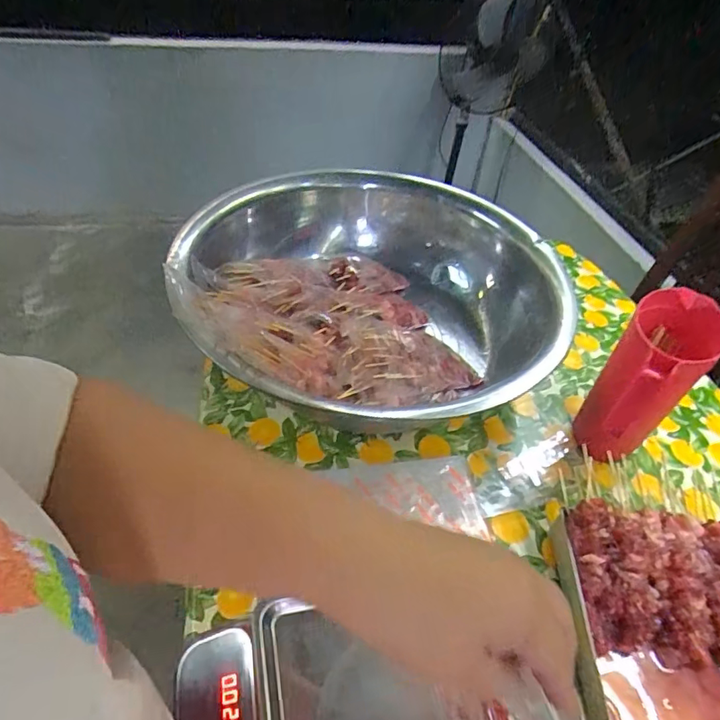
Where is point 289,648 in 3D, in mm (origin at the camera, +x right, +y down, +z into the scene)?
(-63, 256, 458)

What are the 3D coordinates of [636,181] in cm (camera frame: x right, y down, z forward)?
(107.0, -69.1, 199.4)

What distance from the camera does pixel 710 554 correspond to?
1.938 ft

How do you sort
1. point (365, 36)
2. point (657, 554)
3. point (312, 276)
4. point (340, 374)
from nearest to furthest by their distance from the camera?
1. point (657, 554)
2. point (340, 374)
3. point (312, 276)
4. point (365, 36)

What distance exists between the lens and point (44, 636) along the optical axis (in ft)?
0.586

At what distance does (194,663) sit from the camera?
49.7cm

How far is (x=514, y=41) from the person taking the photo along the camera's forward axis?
73.65 inches

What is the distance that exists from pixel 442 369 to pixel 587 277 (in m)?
0.515

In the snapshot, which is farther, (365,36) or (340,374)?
(365,36)

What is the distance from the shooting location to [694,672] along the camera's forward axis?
56.9cm

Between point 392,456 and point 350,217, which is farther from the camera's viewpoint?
point 350,217

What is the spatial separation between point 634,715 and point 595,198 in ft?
6.471

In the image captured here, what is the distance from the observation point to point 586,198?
6.869 feet

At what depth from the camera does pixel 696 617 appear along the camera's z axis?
1.818 ft

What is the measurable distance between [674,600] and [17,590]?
63.0cm

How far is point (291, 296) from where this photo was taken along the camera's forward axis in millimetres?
811

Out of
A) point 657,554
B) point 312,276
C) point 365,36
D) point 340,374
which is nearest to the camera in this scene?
point 657,554

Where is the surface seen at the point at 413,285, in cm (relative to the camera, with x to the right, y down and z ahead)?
(10.5, -14.7, 101.1)

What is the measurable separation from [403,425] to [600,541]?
0.279m

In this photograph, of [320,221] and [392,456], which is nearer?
[392,456]

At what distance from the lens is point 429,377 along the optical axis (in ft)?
2.474

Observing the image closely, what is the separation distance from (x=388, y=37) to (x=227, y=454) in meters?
2.146

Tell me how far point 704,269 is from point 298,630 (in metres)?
1.325
